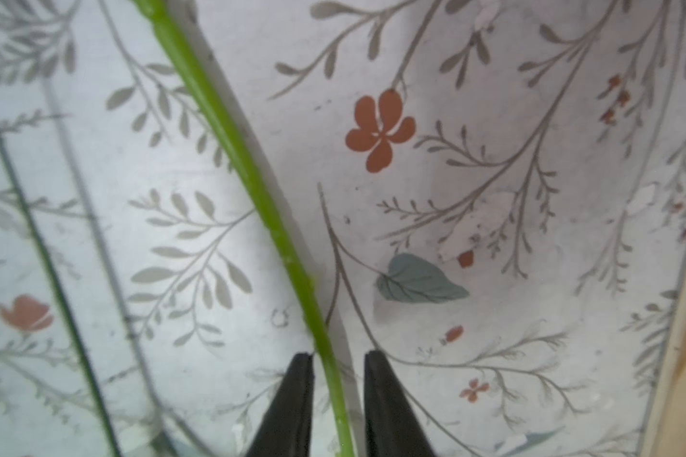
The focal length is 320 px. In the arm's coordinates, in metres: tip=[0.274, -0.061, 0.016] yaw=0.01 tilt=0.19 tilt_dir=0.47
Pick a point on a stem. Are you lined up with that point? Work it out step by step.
Stem: at (202, 89)
Spot straight below the gripper: (340, 335)
Error right in the picture ≈ -0.031 m
Error up in the picture ≈ 0.073 m
Picture right, in the arm's axes = (cos(yaw), sin(yaw)) = (cos(0.01), sin(0.01)) = (1.000, 0.010)
Picture up, in the arm's axes = (-sin(yaw), cos(yaw)) = (-0.010, 1.000)
Move = error right × picture right + error up × picture up = -0.031 × (1.000, 0.010) + 0.073 × (-0.010, 1.000) = (-0.032, 0.073) m
Goal = tip + move = (0.274, -0.061) + (-0.032, 0.073) = (0.242, 0.012) m
Length of the move = √((-0.032)² + 0.073²) = 0.080 m
Lined up (within 0.02 m)? 0.080 ≥ 0.02, so no
